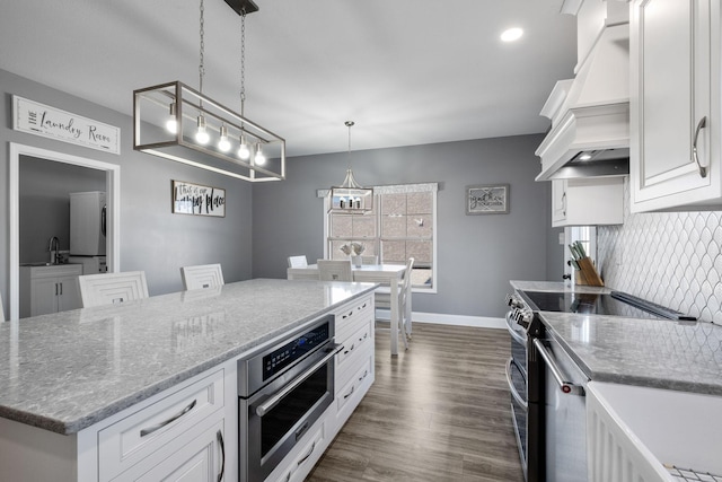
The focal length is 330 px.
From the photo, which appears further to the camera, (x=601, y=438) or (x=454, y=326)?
(x=454, y=326)

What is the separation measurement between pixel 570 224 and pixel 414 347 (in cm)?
218

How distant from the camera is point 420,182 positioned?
4855 mm

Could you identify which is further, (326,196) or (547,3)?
(326,196)

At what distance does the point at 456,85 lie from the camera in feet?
9.87

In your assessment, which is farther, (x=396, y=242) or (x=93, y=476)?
(x=396, y=242)

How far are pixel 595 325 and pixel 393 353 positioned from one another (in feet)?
7.94

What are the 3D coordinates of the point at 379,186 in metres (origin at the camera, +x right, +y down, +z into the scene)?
(0.28, -0.83, 5.05)

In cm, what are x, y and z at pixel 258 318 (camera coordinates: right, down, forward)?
(-44, 34, 142)

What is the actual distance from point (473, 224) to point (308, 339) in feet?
12.1

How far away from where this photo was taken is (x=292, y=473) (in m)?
1.44

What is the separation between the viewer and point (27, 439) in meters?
0.71

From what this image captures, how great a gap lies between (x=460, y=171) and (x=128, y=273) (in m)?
4.06

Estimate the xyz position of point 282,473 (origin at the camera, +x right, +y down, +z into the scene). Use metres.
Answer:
(-0.32, 0.96, 1.36)

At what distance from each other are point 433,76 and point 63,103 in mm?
3469

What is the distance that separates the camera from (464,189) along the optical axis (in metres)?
4.68

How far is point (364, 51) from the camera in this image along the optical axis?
2479 mm

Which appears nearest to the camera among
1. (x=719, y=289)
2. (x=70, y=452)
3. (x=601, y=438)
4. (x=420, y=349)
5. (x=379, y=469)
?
(x=70, y=452)

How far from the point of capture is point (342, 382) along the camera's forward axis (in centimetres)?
199

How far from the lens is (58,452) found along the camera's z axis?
2.20 feet

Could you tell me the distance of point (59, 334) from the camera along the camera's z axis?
1.18m

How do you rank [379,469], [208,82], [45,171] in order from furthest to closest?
[45,171]
[208,82]
[379,469]

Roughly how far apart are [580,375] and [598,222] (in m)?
1.56
